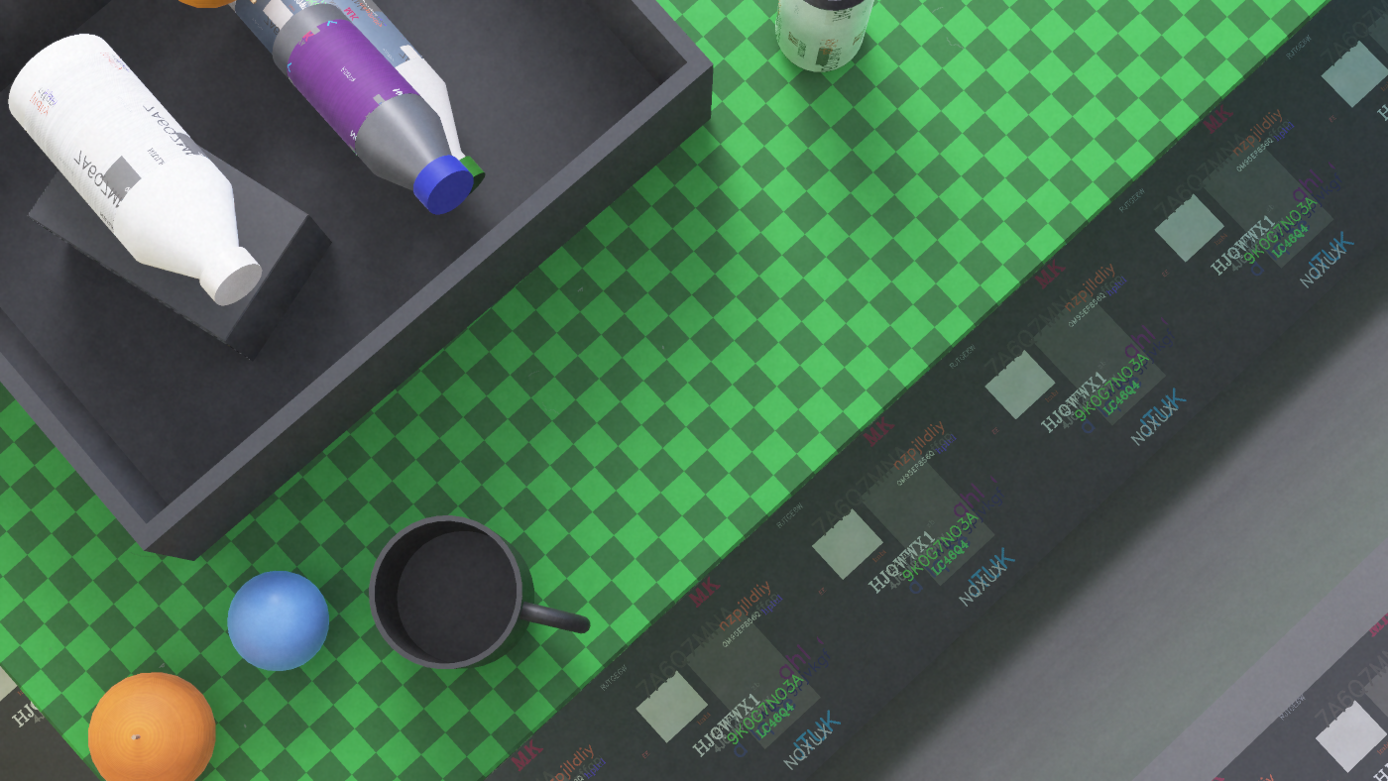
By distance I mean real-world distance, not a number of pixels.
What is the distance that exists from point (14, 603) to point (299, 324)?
0.230 m

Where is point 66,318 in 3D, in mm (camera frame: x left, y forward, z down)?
(369, 1295, -42)

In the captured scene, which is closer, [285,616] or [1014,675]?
[285,616]

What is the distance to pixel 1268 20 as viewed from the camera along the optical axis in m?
1.323

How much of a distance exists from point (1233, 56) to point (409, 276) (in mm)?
509

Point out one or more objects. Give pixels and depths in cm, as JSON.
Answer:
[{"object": "bottle", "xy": [133, 165], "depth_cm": 114.4}, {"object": "ball", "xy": [278, 620], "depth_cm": 122.0}]

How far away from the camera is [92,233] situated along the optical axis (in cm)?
121.9

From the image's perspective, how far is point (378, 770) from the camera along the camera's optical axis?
1266 millimetres

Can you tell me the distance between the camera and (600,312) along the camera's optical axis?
1.299 metres

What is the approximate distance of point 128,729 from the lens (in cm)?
120.5

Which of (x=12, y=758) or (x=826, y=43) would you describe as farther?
(x=12, y=758)

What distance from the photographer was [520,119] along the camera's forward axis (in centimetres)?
131.0

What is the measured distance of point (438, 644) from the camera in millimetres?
1271

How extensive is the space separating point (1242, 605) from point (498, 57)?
1.929 feet

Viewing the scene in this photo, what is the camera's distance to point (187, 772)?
1219 millimetres

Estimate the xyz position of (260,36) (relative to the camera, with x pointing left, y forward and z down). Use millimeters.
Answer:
(251, 1273, -205)

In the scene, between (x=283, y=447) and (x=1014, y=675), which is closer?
(x=283, y=447)

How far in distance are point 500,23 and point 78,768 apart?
886 millimetres
